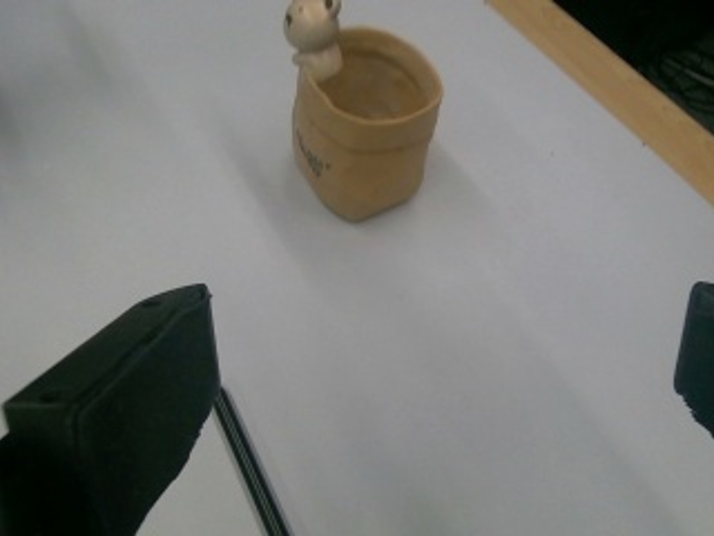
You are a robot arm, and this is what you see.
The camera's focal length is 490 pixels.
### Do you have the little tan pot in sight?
Yes.

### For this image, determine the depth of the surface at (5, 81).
32.7 cm.

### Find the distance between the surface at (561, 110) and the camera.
36.5 cm.

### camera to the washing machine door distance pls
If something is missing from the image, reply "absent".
absent

